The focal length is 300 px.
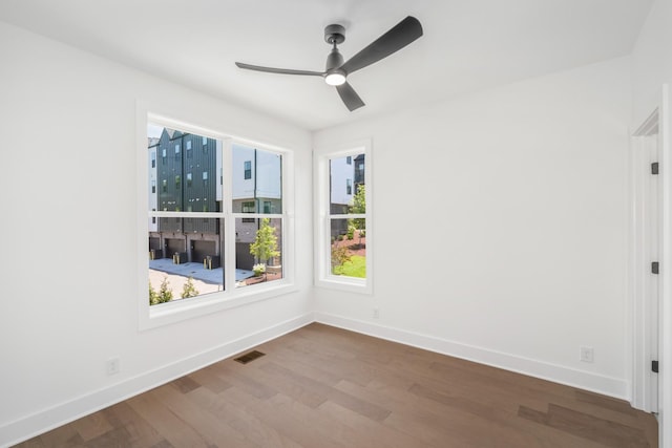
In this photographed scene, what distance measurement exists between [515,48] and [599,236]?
1681mm

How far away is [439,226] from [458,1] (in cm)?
207

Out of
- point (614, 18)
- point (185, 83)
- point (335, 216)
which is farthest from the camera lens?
point (335, 216)

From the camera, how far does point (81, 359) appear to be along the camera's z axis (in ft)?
7.48

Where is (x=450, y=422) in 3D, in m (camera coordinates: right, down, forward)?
(0.82, 1.42, 2.18)

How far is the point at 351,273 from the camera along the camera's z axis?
421cm

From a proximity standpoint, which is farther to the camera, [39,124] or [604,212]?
[604,212]

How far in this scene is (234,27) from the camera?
80.8 inches

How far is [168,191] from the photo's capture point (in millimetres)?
2945

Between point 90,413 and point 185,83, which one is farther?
point 185,83

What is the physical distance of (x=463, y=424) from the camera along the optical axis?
7.06 feet

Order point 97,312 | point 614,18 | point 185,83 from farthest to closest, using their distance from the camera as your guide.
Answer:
point 185,83, point 97,312, point 614,18

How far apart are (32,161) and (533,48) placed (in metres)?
3.73

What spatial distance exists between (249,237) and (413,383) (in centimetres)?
239

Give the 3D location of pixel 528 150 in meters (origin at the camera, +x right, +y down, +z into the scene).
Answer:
(1.79, -0.68, 2.82)

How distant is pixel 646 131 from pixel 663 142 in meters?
0.68

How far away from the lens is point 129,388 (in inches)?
98.4

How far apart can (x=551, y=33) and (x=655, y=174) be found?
129 cm

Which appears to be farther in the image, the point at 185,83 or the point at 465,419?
the point at 185,83

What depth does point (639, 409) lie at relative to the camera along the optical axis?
2275 millimetres

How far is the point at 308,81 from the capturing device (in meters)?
2.81

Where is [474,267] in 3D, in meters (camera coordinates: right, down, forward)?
(1.42, 0.44, 3.12)

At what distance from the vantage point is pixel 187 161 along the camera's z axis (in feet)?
10.4
